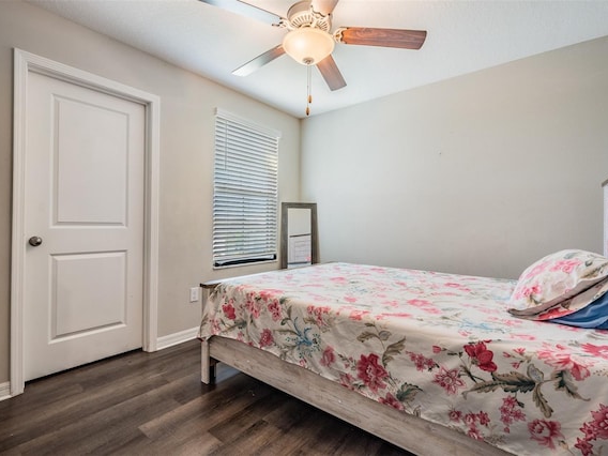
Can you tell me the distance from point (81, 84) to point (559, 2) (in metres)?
3.14

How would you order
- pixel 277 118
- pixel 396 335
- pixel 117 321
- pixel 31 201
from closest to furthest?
pixel 396 335 → pixel 31 201 → pixel 117 321 → pixel 277 118

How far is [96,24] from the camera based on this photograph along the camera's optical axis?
208 cm

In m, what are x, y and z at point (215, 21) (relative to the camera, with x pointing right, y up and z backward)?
(-0.59, 1.38, -2.04)

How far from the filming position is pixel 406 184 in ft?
10.1

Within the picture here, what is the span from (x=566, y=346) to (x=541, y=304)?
0.30 metres

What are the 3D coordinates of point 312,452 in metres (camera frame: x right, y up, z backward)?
(0.04, -1.02, -1.38)

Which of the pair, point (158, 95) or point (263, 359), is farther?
point (158, 95)

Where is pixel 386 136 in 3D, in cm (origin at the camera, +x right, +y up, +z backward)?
(87, 96, -320)

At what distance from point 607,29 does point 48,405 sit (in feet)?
14.0

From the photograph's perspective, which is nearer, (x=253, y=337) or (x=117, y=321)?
(x=253, y=337)

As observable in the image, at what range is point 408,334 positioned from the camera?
1168 millimetres

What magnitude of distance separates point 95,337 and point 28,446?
3.06 feet

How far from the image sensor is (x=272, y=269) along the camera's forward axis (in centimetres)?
365

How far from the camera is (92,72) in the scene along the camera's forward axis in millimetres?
2157

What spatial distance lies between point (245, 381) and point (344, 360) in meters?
0.98

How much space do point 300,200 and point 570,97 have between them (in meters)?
2.72

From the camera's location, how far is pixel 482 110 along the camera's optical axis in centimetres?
266

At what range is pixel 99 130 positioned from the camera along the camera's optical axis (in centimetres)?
226

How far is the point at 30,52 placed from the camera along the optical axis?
74.1 inches

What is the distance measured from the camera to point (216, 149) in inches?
118

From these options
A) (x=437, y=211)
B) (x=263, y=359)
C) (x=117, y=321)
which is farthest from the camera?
(x=437, y=211)

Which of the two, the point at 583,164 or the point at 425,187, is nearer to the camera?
the point at 583,164
